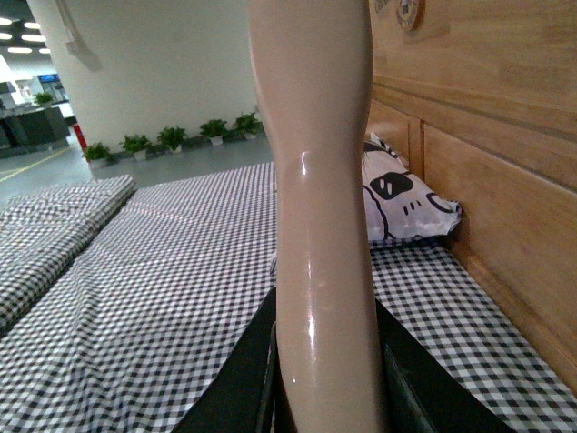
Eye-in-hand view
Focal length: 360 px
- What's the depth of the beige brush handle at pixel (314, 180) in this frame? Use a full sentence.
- From the lens, the beige brush handle at pixel (314, 180) is about 3.7 inches away.
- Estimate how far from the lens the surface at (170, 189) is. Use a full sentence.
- Seen from the camera, the surface at (170, 189) lies at a depth of 60.4 inches.
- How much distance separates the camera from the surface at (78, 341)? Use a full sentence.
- The surface at (78, 341) has a depth from the camera of 28.3 inches.
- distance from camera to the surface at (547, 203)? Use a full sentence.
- The distance from the camera to the surface at (547, 203) is 18.1 inches.
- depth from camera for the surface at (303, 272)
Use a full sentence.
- The surface at (303, 272) has a depth from the camera of 3.3 inches.
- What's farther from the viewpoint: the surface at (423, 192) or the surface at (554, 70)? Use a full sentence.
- Of the pair the surface at (423, 192) and the surface at (554, 70), the one farther out is the surface at (423, 192).
